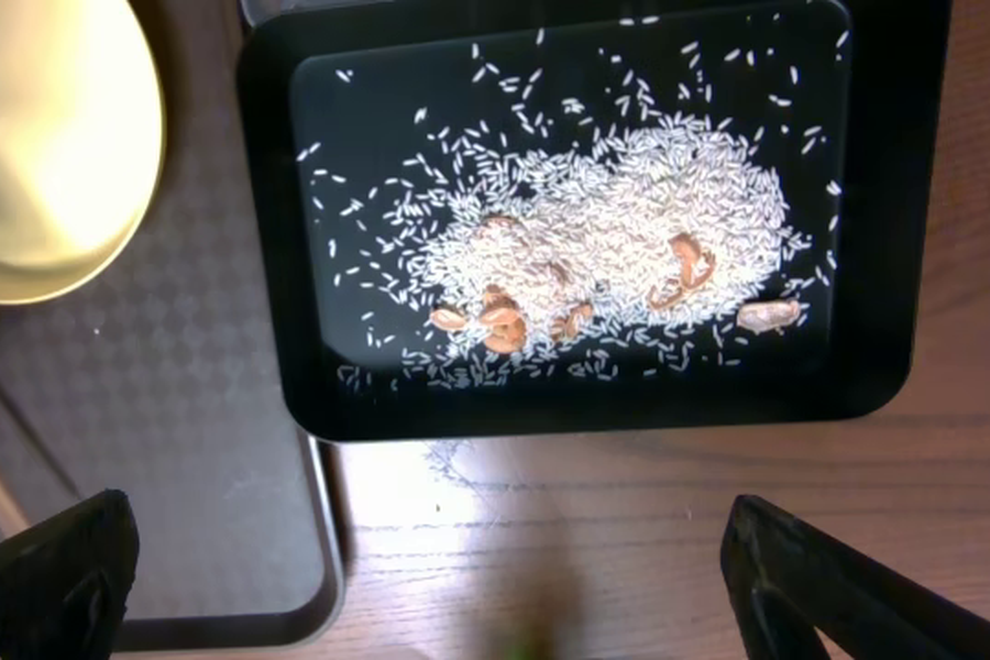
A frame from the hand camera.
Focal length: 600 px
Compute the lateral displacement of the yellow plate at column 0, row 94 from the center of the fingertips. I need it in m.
left by 0.209
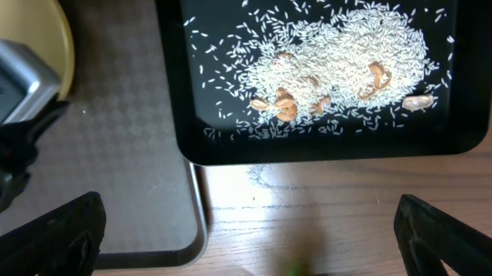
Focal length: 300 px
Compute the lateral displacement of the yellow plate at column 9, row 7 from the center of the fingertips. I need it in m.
left by 0.237
